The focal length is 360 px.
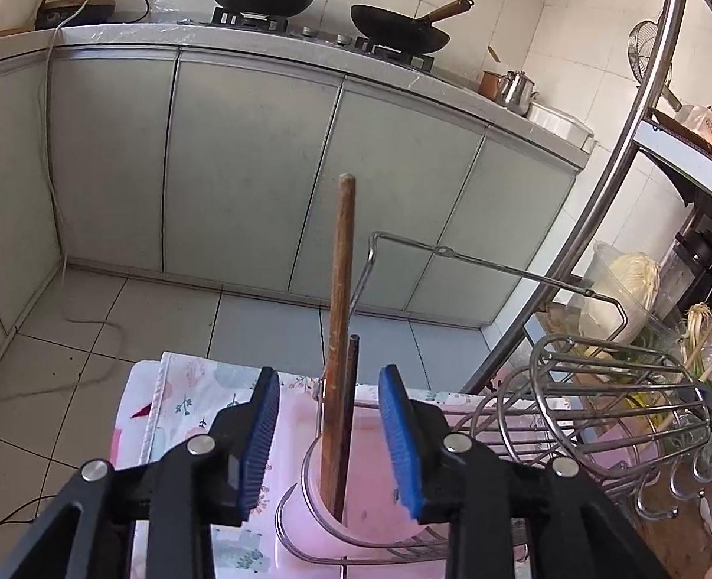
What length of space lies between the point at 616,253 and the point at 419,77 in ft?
1.892

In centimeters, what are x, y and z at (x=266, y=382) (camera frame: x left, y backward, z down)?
(2.6, -10.4, 2.8)

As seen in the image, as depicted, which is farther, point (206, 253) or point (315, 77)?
point (206, 253)

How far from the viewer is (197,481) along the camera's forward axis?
0.064 meters

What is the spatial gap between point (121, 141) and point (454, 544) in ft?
3.288

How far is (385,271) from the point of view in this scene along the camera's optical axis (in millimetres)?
1118

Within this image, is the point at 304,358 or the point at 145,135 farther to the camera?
the point at 304,358

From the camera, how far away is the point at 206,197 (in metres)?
0.874

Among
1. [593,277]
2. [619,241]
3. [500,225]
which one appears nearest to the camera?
[593,277]

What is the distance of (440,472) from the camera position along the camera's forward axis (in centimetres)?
7.3

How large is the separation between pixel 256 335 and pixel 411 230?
0.544 metres

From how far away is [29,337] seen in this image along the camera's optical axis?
698 millimetres

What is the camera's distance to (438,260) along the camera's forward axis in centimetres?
111.2

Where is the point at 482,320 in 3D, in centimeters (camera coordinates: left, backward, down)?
(-48.3, -133.3, 11.9)

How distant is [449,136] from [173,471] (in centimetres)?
94.7

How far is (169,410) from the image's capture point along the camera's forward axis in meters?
0.278

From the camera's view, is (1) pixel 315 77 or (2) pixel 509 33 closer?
(1) pixel 315 77

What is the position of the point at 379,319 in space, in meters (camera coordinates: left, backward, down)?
(-0.081, -1.263, 0.104)

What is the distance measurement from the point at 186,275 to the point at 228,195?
0.309m

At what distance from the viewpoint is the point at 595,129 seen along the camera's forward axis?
0.884 m

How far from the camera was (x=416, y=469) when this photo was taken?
7.4cm

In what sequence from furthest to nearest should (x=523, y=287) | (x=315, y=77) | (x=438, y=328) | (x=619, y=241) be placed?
(x=438, y=328) > (x=523, y=287) > (x=619, y=241) > (x=315, y=77)

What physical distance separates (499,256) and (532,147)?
14.93 inches
